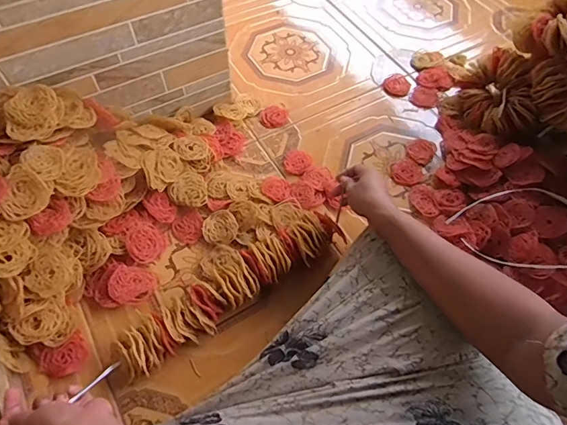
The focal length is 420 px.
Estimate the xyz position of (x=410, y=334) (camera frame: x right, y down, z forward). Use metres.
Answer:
(0.154, 0.147, 0.510)

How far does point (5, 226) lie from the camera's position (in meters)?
0.570

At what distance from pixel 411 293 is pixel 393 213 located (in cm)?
10.6

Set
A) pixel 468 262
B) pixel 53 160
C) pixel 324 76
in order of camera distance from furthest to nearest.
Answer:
pixel 324 76 → pixel 53 160 → pixel 468 262

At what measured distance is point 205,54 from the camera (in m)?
0.768

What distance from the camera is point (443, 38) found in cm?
103.9

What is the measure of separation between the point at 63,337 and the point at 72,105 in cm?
34.0

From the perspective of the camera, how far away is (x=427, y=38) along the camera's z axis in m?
1.043

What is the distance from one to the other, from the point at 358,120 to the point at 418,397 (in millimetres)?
573

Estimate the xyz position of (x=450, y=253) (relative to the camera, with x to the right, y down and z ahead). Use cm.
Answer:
(20.3, 5.0, 50.9)

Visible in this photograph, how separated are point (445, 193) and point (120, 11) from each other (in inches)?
24.23

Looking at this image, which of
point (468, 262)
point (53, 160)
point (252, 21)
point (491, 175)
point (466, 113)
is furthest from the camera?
point (252, 21)

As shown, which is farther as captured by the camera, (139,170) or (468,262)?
(139,170)

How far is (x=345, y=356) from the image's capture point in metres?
0.521

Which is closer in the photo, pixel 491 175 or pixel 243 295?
pixel 243 295

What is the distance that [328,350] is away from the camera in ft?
1.721

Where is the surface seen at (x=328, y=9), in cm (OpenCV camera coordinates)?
(12.1, -54.0, 110.2)

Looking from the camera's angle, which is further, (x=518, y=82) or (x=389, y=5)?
(x=389, y=5)

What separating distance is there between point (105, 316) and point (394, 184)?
21.37 inches

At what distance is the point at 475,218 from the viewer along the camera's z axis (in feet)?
2.358

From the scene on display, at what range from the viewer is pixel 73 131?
654 millimetres

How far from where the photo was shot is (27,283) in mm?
593

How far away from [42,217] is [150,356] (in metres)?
0.241
